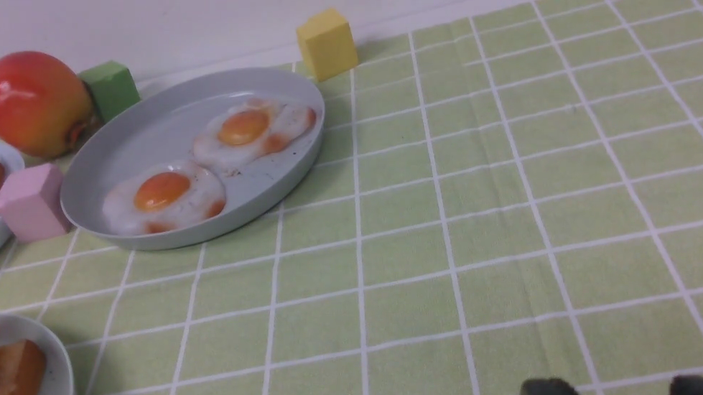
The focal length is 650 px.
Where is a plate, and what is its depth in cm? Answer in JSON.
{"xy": [145, 138], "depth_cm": 49.9}
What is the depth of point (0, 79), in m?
0.467
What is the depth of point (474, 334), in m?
0.300
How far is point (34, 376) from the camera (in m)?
0.340
